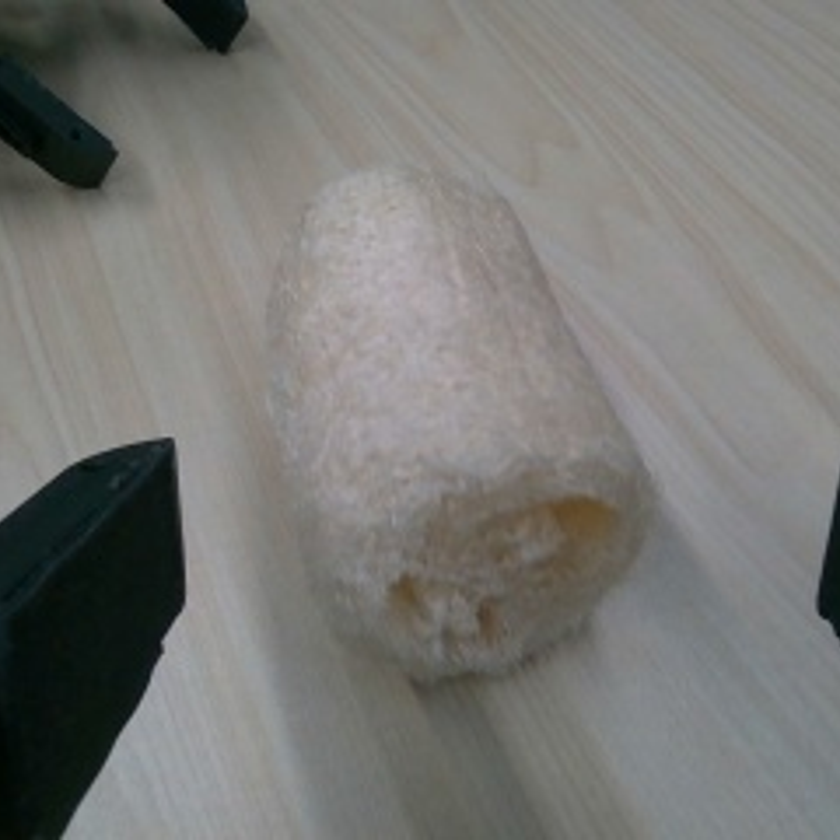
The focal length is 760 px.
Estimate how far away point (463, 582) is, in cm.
13.4
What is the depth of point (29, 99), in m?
0.218
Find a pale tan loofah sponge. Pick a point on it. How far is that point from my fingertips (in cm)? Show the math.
Where the fingertips would meet: pixel (485, 464), depth ≈ 11.2 cm
Pale tan loofah sponge: pixel (467, 467), depth ≈ 11.5 cm
Ahead = object depth − fingertip depth = 11.5 − 11.2 = 0.3 cm
Right of the fingertips ≈ -0.3 cm
Down from the fingertips ≈ 0.1 cm
Total distance = √(ahead² + right² + down²) = √(0.3² + (-0.3)² + 0.1²) = 0.4 cm
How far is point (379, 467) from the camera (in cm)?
12.0
